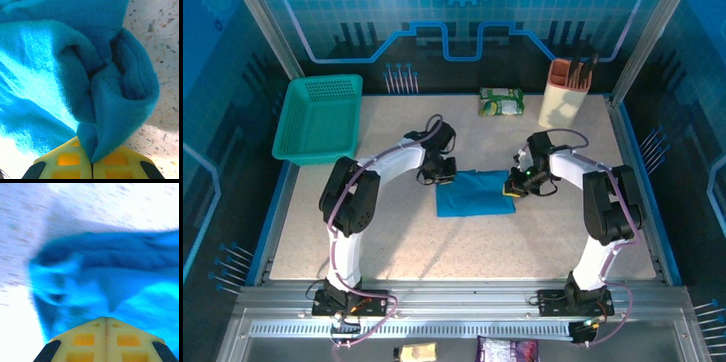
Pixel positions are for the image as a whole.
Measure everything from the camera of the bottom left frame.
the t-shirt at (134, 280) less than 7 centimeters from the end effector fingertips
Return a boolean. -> True
